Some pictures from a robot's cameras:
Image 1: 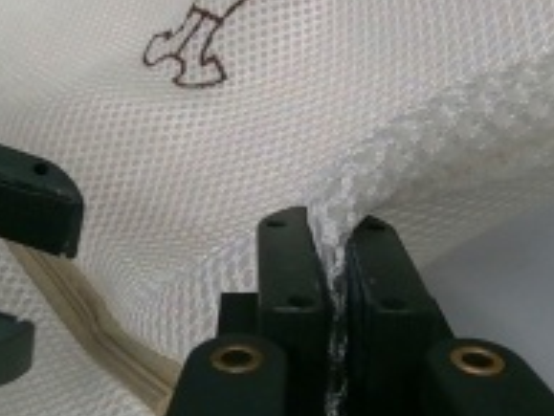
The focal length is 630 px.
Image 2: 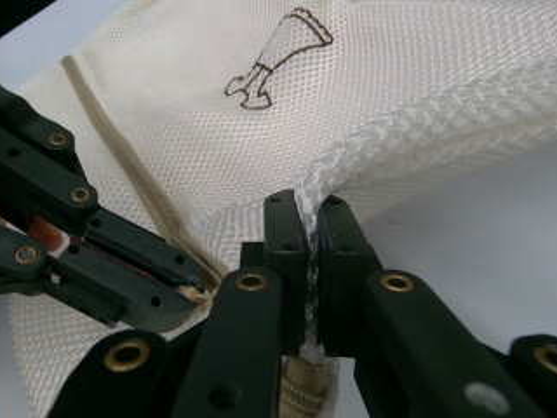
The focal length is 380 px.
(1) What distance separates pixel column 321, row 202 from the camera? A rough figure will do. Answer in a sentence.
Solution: The camera is 107 millimeters from pixel column 321, row 202.
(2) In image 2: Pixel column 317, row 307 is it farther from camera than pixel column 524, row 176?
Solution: No
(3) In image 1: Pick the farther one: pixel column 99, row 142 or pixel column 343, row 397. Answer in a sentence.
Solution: Pixel column 99, row 142, it's more distant.
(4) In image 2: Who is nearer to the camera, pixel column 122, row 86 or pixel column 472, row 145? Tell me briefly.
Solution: pixel column 472, row 145
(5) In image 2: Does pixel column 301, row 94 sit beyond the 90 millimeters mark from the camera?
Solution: Yes
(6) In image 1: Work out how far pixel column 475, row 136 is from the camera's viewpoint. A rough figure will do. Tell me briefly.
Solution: About 116 millimeters from the camera.
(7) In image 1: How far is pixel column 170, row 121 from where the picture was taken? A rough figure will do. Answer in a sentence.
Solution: That's 220 millimeters.
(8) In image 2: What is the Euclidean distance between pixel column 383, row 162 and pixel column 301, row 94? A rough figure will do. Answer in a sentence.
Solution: That's roughly 113 millimeters.
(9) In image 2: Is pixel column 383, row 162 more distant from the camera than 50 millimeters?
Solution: Yes
